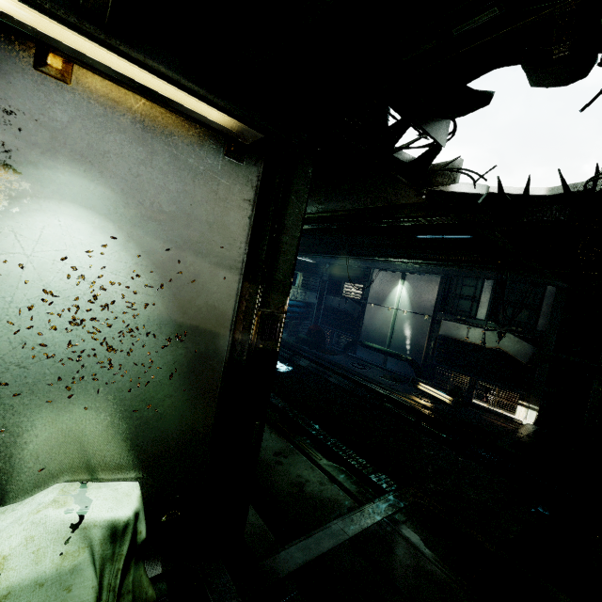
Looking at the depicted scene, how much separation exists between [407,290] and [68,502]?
43.3ft

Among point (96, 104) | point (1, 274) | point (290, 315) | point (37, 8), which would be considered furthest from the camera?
point (290, 315)

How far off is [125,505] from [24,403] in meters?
0.81

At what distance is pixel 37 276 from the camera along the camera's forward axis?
5.22 feet

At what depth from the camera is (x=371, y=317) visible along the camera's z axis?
14.5 m

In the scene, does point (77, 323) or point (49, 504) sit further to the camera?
point (77, 323)

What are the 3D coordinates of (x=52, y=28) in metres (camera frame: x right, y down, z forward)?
(-1.13, -1.24, 1.37)

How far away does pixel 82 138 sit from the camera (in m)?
1.61

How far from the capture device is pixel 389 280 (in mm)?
13953

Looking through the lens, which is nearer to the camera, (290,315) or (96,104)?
(96,104)

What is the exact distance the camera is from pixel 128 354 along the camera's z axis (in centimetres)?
182

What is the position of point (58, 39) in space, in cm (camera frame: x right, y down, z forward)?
(-114, -122, 141)

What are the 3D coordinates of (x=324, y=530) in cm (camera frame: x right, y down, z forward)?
(29, 277, 363)

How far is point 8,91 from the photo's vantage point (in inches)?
55.9

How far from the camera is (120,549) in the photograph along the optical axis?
140 cm

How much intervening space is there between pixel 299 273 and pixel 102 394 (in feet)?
48.0

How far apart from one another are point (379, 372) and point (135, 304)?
11858 millimetres

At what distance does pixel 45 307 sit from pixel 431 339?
12.5 metres

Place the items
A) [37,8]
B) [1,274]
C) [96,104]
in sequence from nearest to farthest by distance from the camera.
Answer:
[37,8] < [1,274] < [96,104]

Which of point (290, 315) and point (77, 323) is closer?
point (77, 323)

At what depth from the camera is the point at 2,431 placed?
152 cm

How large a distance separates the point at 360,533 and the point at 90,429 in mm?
3410

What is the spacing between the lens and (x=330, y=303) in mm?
16734
